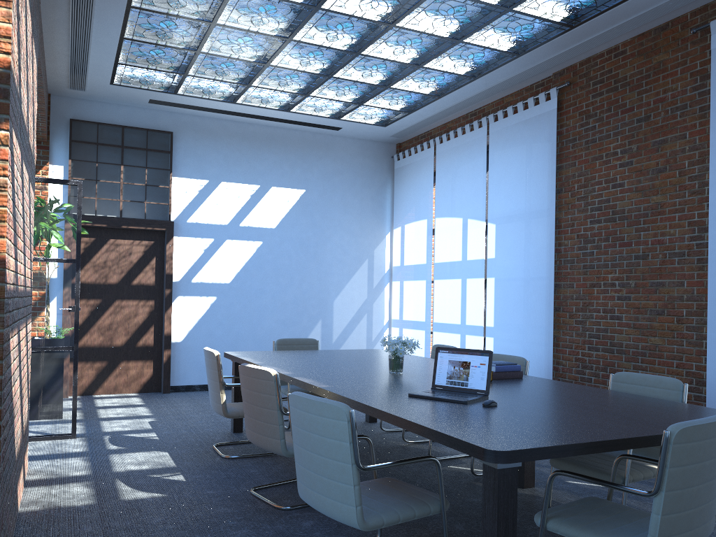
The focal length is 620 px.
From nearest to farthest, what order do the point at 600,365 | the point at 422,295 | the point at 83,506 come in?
the point at 83,506, the point at 600,365, the point at 422,295

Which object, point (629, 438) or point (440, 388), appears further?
point (440, 388)

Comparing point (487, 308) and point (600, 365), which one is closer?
point (600, 365)

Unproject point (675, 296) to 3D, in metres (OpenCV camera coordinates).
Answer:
(2.86, 0.03, 5.58)

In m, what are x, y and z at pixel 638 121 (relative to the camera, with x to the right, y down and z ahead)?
(2.71, -1.66, 5.99)

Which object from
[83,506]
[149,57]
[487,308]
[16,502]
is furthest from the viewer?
[487,308]

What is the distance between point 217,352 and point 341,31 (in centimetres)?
336

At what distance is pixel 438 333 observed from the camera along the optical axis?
8.97m

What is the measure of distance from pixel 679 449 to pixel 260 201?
778 cm

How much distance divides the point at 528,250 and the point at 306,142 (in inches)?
165

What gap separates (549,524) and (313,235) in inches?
291

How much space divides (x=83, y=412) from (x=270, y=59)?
4.57 metres

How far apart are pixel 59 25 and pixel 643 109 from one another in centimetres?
572

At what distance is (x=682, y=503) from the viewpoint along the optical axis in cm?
246

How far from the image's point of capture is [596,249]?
6420 mm

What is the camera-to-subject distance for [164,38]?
6.36 meters

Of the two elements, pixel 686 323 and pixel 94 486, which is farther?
pixel 686 323

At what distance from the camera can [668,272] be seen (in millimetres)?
5653

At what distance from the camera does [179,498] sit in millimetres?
4209

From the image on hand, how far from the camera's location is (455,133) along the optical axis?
887 cm

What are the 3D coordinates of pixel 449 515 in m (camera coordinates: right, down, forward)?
(0.59, 1.43, 3.98)

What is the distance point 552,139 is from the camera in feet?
22.7

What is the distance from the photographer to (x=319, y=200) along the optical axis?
32.2 ft
